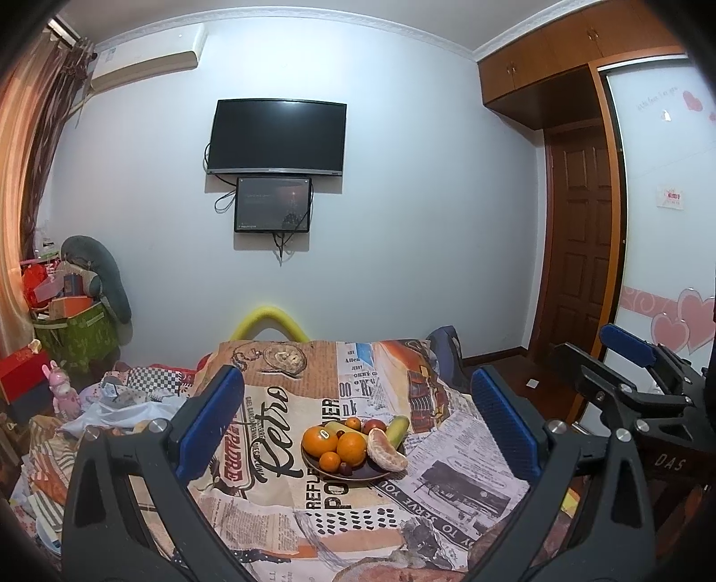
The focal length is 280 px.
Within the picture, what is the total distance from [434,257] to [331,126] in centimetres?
100.7

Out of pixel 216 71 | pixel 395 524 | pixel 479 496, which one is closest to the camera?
pixel 395 524

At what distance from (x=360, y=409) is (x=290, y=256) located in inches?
40.22

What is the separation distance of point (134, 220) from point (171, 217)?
0.840 ft

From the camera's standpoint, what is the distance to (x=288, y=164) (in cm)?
127.6

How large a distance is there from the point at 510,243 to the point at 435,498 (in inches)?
77.75

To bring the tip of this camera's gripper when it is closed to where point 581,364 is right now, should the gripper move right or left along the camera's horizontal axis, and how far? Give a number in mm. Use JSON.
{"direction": "right", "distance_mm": 112}

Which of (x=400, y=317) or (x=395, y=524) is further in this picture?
(x=400, y=317)

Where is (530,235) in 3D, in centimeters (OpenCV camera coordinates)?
(141.8, -43.9, 193.3)

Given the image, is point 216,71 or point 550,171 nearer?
point 216,71

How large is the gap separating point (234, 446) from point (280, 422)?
0.120 meters

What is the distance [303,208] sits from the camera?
1340mm

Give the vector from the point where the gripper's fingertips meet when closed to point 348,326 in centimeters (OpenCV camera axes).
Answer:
(-6.4, 18.9, 149.3)

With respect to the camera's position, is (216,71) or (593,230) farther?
(593,230)

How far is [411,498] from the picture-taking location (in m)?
0.344

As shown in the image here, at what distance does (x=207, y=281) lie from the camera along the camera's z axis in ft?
4.375

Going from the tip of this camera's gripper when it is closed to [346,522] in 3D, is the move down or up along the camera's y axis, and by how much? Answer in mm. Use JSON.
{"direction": "down", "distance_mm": 305}

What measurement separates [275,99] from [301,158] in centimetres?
39.1

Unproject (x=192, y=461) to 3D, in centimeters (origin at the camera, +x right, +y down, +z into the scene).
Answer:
(-5.3, 5.5, 6.2)

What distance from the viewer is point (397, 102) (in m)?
1.423

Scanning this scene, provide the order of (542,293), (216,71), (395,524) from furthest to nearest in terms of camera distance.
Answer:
(542,293)
(216,71)
(395,524)

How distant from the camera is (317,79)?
1.264 meters

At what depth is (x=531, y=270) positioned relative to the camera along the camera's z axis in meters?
2.008

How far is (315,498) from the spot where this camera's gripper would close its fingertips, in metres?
0.369

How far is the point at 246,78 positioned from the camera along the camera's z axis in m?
1.145

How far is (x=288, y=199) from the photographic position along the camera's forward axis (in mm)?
1306

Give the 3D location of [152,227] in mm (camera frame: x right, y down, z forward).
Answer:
(-1136, -336, 1172)
